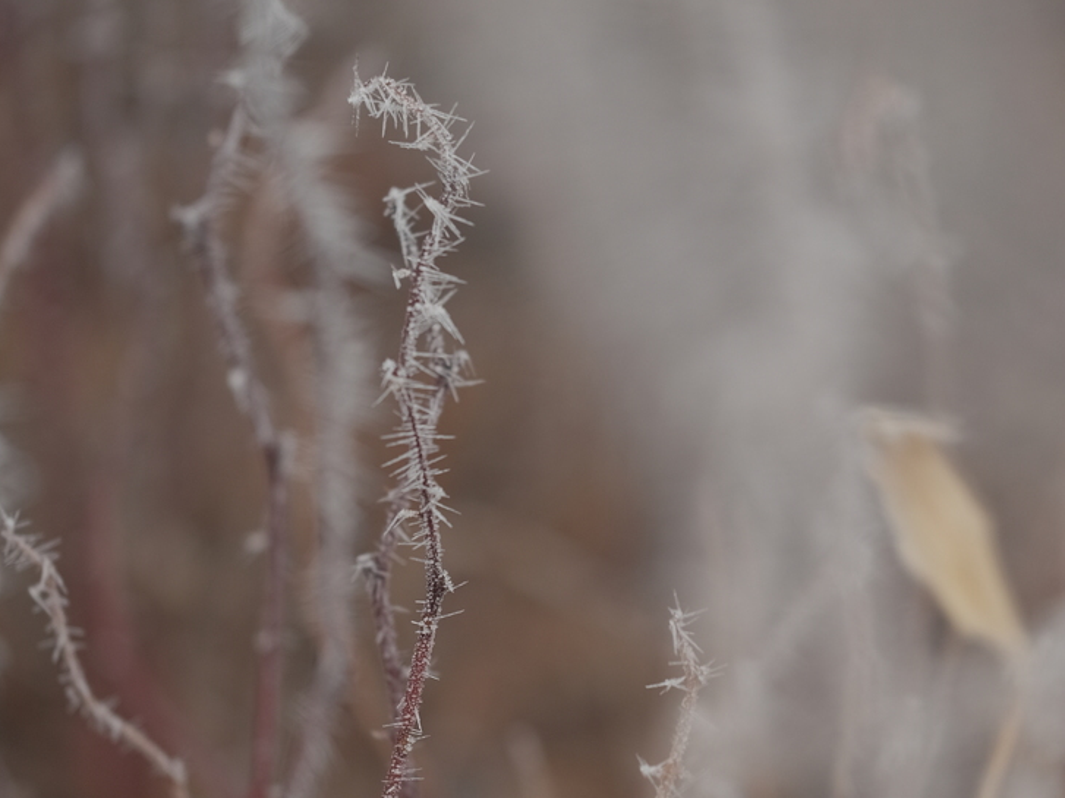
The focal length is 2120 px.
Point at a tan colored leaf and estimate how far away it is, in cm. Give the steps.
Location: (942, 529)
Endpoints: (879, 412), (1008, 656)
Size in the image = √((1008 − 879)² + (656 − 412)²) = 276 px
Real size ≈ 4.1 cm
Depth = focal length × real size ÷ size in the image = 2120 × 4.1 ÷ 276 = 31.5 cm
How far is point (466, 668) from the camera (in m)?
0.432
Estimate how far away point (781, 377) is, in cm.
42.2
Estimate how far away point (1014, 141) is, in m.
0.425
